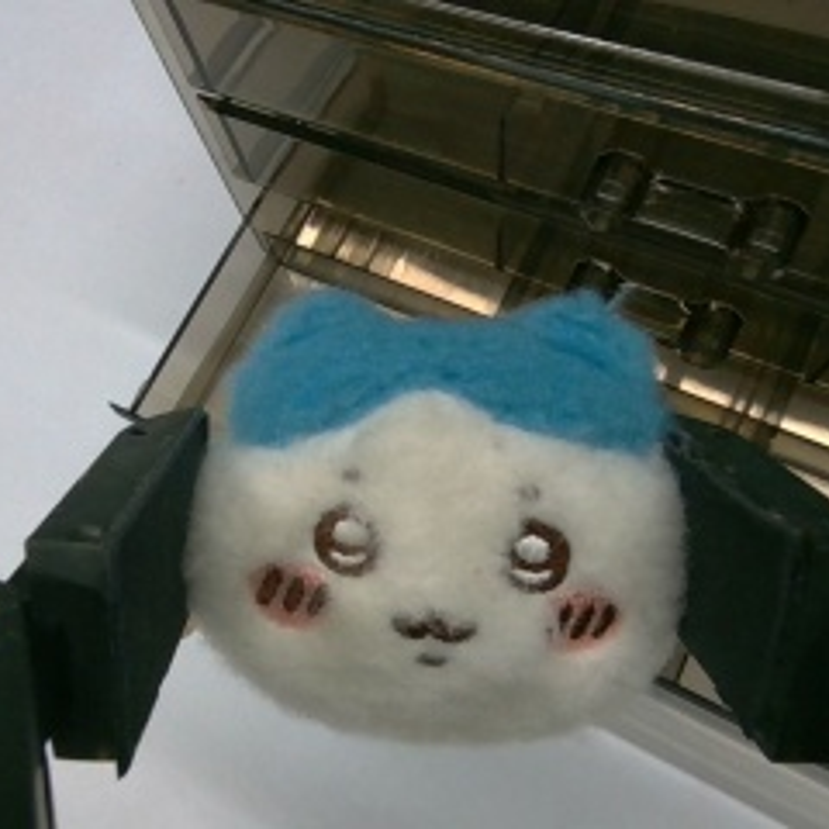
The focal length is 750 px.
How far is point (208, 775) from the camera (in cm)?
18.8
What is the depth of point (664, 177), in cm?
12.7
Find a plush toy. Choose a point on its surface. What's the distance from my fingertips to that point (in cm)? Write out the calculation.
Where the fingertips would meet: pixel (417, 457), depth ≈ 11.2 cm
Plush toy: pixel (436, 547), depth ≈ 6.7 cm
Ahead = object depth - fingertip depth = 6.7 - 11.2 = -4.5 cm
Right of the fingertips ≈ -0.2 cm
Down from the fingertips ≈ 0.5 cm
Total distance = √(ahead² + right² + down²) = √((-4.5)² + (-0.2)² + 0.5²) = 4.5 cm
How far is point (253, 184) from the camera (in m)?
0.206
